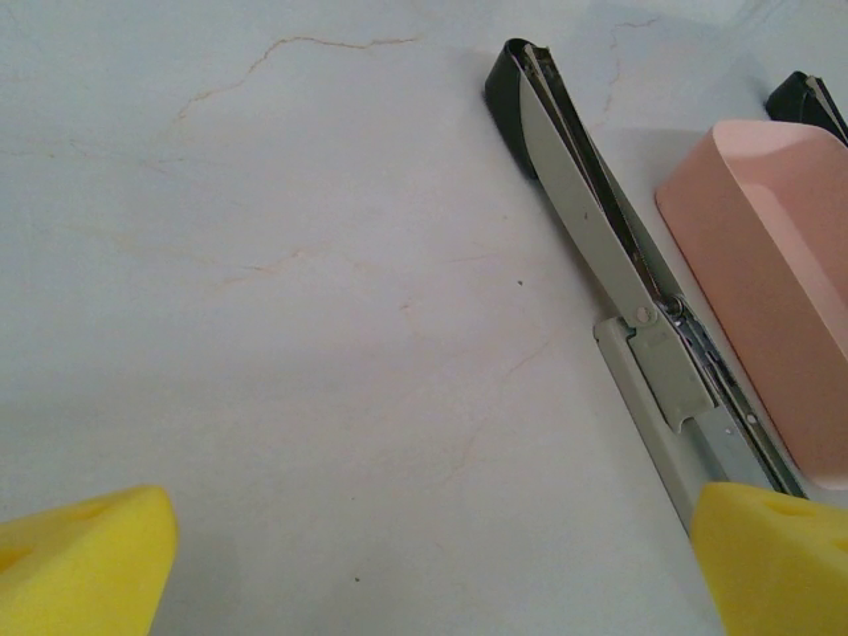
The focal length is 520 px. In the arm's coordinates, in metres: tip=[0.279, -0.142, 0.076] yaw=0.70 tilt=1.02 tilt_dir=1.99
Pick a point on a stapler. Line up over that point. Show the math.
Stapler: at (698, 418)
Spot straight below the gripper: (343, 545)
Gap right in the picture ~ 0.122 m
Gap up in the picture ~ 0.044 m
Picture right, in the arm's axes = (cos(yaw), sin(yaw)) = (cos(0.70), sin(0.70)) = (0.765, 0.644)
Picture up, in the arm's axes = (-sin(yaw), cos(yaw)) = (-0.644, 0.765)
Move = gap right * picture right + gap up * picture up = 0.122 * (0.765, 0.644) + 0.044 * (-0.644, 0.765) = (0.065, 0.112) m
Goal = tip + move = (0.279, -0.142) + (0.065, 0.112) = (0.344, -0.030) m
Distance to move = sqrt(0.065**2 + 0.112**2) = 0.129 m
Lined up already (within 0.02 m)? 0.129 >= 0.02, so no
